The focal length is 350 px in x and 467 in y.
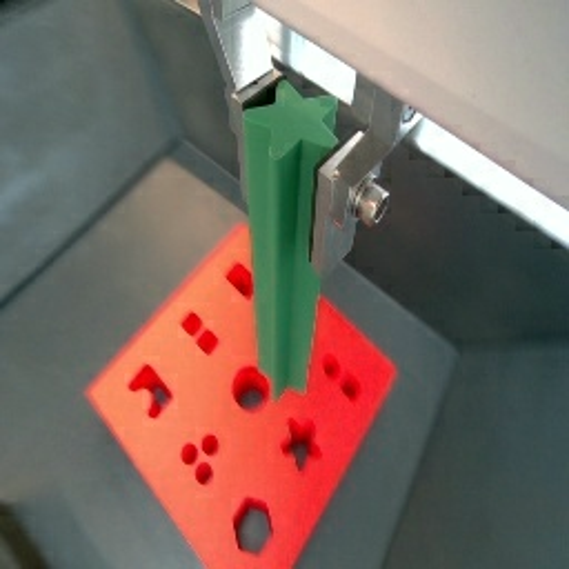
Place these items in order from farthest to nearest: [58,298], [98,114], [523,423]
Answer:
[98,114] > [58,298] > [523,423]

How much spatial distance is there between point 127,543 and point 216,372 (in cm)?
15.1

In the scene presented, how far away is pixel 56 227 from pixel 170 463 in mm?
314

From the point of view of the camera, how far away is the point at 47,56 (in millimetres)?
443

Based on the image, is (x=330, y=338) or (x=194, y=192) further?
(x=194, y=192)

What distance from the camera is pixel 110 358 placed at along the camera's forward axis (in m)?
0.417

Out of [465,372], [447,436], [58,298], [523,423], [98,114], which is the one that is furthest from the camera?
[98,114]

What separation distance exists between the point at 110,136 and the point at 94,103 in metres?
0.038

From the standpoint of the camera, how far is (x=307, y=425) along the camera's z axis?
35.1 centimetres

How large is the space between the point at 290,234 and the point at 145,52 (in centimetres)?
49.2

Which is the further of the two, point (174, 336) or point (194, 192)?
point (194, 192)

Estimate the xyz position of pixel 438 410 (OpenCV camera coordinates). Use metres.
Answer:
(0.192, 0.113, 0.411)

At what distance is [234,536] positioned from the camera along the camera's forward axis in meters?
0.303

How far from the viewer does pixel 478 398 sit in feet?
1.257

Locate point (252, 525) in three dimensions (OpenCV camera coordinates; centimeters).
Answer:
(-2.6, 18.2, 34.7)

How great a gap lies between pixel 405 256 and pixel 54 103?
1.580 ft

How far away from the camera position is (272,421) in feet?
1.134

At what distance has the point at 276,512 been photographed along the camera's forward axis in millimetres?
312

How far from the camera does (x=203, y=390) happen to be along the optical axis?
35.5 cm

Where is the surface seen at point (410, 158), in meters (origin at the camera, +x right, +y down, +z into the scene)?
(0.140, -0.100, 0.367)

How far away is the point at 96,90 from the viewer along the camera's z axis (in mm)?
490

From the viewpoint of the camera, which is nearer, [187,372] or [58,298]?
[187,372]

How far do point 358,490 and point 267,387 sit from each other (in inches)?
5.03
